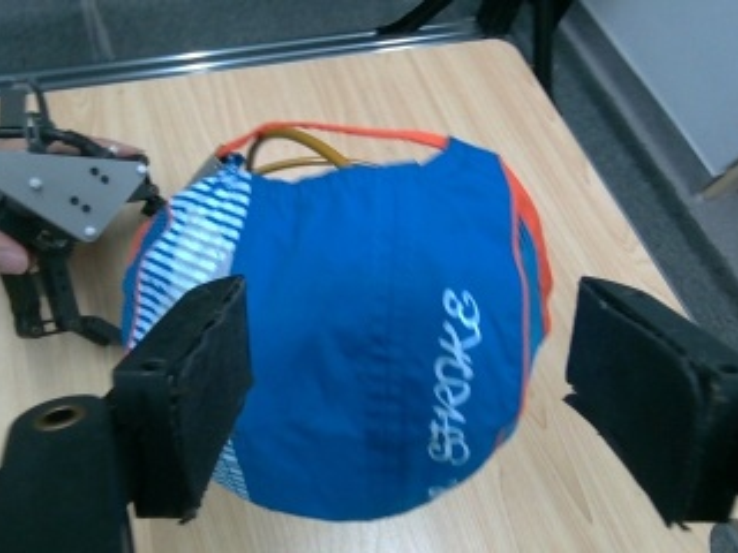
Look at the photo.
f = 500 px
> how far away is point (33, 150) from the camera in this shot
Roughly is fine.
About 11 in.
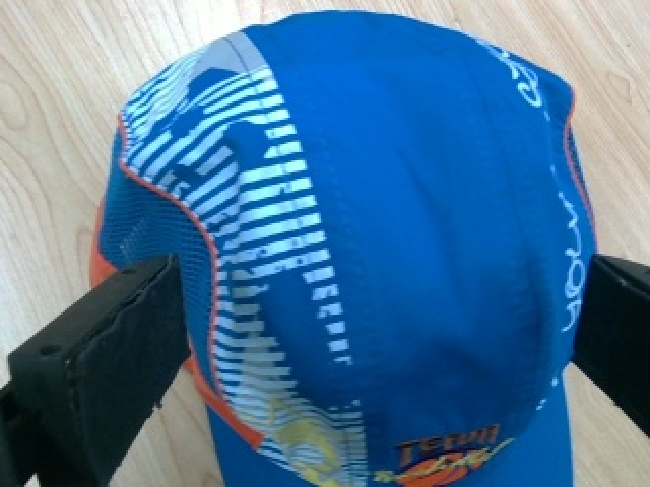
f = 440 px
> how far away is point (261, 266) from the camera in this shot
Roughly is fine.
About 4 in.
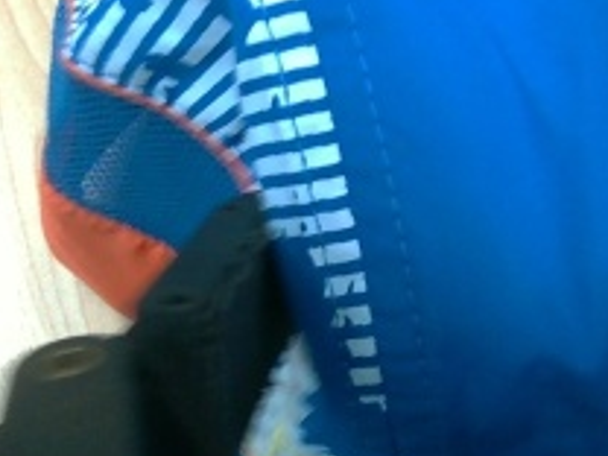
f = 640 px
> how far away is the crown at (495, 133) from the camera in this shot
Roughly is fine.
About 3 in.
